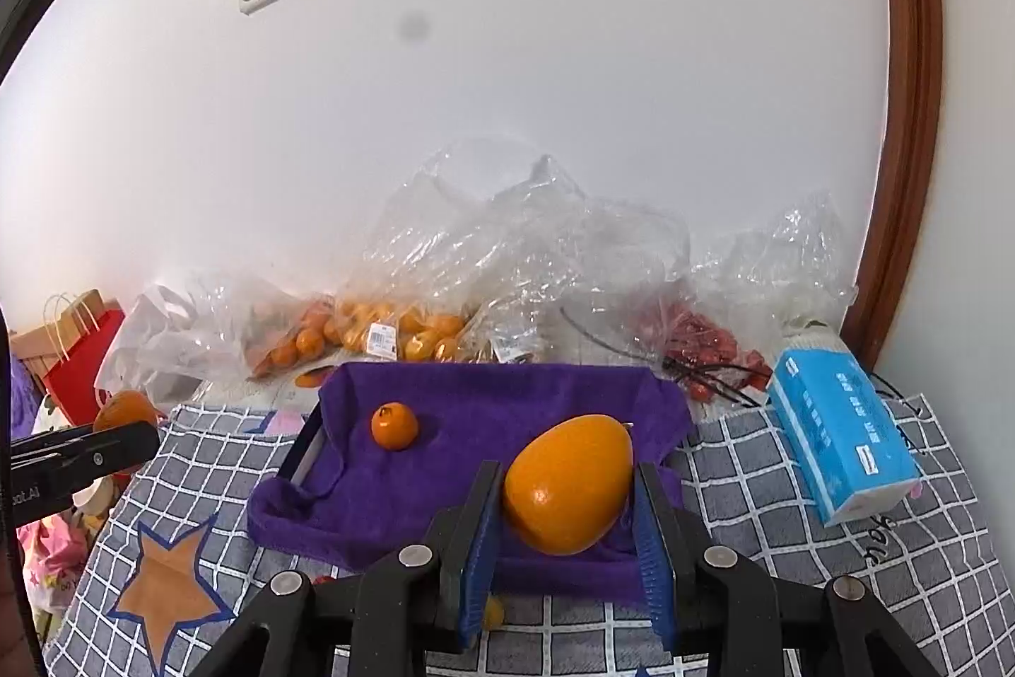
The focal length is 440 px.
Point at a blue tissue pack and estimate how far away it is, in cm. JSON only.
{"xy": [843, 434], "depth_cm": 28.9}
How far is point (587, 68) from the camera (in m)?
0.39
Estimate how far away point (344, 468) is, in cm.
35.5
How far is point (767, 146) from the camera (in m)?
0.43
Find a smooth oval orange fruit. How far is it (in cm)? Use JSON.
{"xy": [569, 491], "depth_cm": 9.8}
